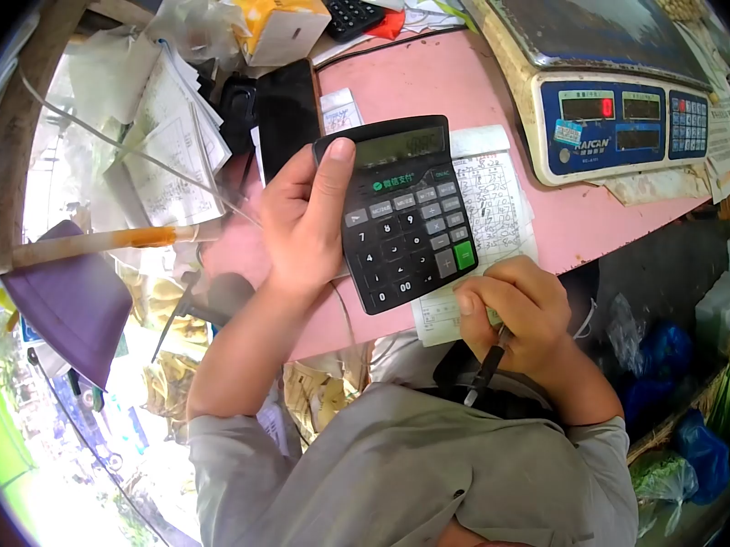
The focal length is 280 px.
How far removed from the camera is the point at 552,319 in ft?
0.578

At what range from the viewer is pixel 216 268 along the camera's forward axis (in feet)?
1.141

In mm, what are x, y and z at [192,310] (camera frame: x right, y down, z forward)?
(-202, 43, 284)

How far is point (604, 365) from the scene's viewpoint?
71.0 cm

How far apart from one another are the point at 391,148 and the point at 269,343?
213 millimetres

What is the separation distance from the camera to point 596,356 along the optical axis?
71.6 cm

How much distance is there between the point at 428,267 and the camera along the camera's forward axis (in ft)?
0.785

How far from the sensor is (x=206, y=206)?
0.258 m

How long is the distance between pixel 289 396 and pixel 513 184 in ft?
2.743

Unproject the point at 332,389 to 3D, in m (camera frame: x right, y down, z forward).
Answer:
(-0.102, 0.359, 0.817)

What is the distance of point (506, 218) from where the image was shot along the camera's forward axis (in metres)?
0.248

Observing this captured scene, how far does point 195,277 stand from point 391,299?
230mm

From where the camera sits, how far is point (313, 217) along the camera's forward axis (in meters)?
0.190

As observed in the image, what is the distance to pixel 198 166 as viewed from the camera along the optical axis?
23.6cm

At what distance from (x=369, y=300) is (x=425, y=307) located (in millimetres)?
76

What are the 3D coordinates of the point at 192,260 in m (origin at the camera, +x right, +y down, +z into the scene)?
(-0.247, -0.019, 0.349)
